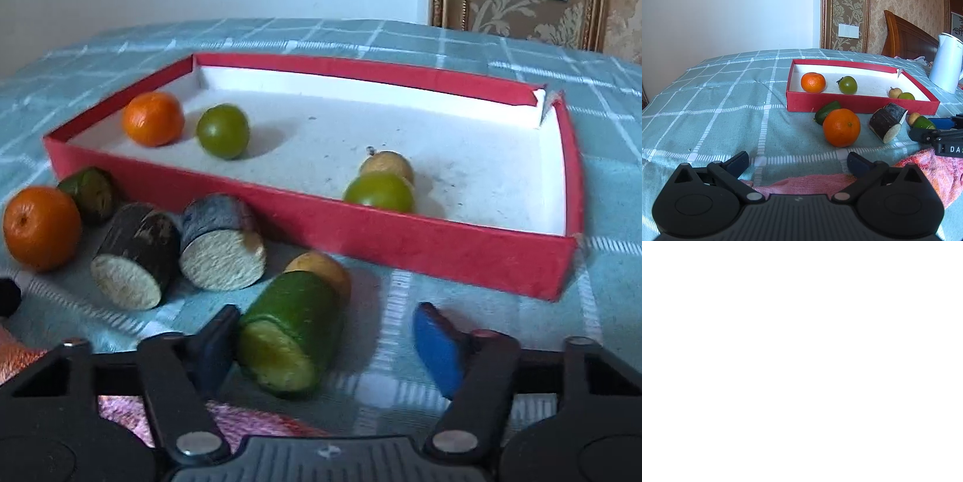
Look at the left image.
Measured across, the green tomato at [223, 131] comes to 34 millimetres.
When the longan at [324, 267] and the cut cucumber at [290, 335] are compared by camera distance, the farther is the longan.
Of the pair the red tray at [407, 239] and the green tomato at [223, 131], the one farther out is the green tomato.
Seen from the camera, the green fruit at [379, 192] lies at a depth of 188 millimetres.
